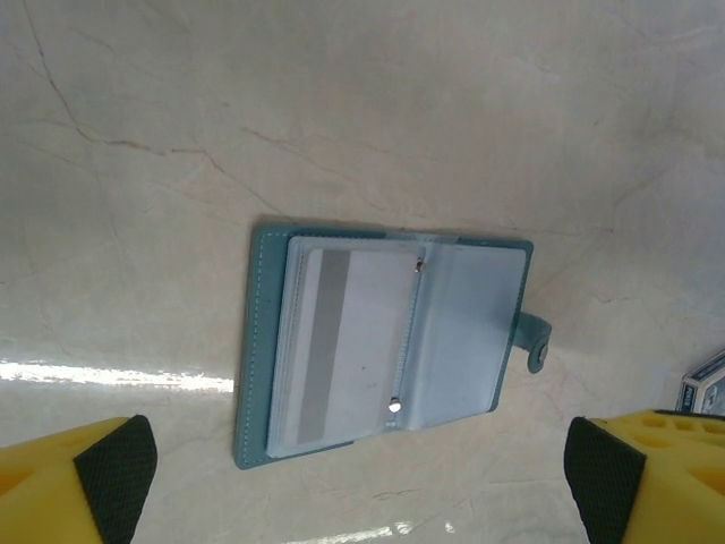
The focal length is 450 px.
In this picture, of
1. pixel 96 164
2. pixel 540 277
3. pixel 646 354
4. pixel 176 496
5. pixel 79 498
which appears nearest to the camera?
pixel 79 498

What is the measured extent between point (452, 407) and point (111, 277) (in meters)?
0.177

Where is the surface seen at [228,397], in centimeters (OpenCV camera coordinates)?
(-5.2, 5.0, 17.9)

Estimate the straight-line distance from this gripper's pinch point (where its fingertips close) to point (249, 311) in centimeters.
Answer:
9.0

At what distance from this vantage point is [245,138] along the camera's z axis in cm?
15.5

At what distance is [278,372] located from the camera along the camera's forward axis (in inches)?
7.02

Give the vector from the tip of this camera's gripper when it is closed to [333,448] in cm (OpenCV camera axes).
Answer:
(-1.1, 4.7, 11.6)

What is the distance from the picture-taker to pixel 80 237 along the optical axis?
13.8 centimetres

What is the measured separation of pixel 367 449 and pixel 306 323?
0.091 metres

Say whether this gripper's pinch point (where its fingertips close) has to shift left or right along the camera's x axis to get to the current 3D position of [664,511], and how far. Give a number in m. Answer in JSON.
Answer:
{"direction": "right", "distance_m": 0.044}

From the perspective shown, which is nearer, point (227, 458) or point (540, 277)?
point (227, 458)

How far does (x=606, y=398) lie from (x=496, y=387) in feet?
0.520

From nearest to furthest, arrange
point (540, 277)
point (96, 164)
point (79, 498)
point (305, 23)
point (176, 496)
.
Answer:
point (79, 498) → point (96, 164) → point (305, 23) → point (176, 496) → point (540, 277)

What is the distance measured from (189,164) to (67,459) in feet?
0.338

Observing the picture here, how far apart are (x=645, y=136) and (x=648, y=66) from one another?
42mm

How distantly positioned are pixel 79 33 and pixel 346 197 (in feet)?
0.332

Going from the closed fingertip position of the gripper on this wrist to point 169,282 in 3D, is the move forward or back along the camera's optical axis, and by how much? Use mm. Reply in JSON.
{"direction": "forward", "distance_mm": 62}

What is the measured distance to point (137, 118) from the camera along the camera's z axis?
0.137m

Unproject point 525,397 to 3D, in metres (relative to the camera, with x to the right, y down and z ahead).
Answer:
(0.112, 0.082, 0.292)

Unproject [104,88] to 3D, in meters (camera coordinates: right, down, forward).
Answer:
(-0.074, -0.055, 0.130)

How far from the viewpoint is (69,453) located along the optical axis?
7.2 cm

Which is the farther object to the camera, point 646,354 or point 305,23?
point 646,354

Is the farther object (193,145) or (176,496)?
(176,496)

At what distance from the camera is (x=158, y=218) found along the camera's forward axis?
14.8 centimetres

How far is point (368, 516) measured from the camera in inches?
9.60

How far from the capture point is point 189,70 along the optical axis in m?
0.141

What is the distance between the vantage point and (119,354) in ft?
0.502
